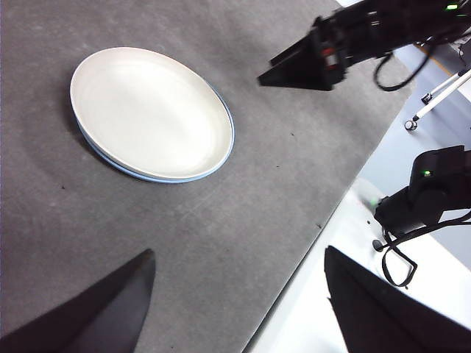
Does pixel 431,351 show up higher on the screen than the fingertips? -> no
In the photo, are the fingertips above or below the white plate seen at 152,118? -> below
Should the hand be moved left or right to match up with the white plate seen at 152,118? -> left
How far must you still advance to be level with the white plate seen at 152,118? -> around 33.9 centimeters
